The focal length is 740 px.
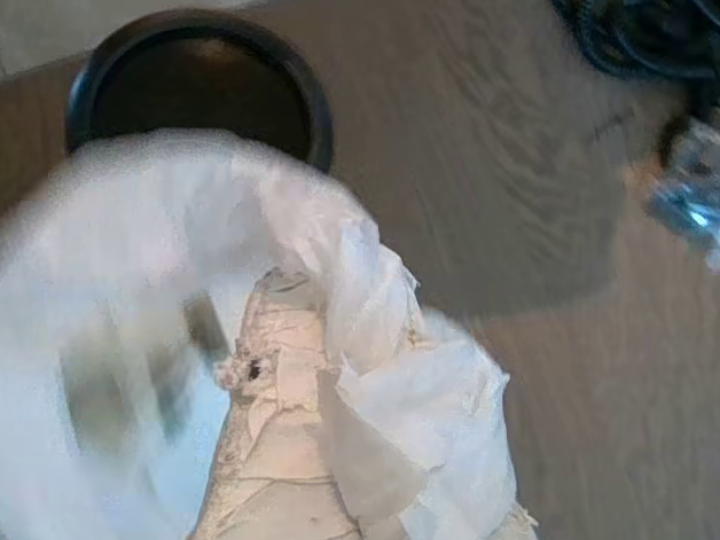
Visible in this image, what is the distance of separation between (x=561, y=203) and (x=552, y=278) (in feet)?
0.34

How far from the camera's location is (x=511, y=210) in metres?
1.00

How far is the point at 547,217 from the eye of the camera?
1009 mm

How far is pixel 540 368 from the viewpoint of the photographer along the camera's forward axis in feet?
3.14

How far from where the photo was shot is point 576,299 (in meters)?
0.99

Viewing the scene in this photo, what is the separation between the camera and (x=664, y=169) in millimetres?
1059

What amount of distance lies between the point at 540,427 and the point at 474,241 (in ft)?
0.81

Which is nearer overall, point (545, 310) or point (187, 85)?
point (187, 85)

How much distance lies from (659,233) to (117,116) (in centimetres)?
74.9

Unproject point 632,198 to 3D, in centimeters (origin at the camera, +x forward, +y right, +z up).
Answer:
(104.5, 35.8, 9.2)

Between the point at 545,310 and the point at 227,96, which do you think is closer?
the point at 227,96

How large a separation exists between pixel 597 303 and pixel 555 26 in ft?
1.27

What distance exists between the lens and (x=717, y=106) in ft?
3.55

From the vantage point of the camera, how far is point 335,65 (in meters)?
0.97

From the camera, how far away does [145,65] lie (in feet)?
1.95

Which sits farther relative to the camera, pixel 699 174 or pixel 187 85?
pixel 699 174

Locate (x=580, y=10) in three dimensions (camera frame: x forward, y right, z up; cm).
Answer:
(106.2, 29.1, 34.6)

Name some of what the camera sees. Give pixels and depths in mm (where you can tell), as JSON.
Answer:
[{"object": "black-rimmed bin", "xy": [198, 80], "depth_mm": 614}, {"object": "trash bag", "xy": [86, 365]}]
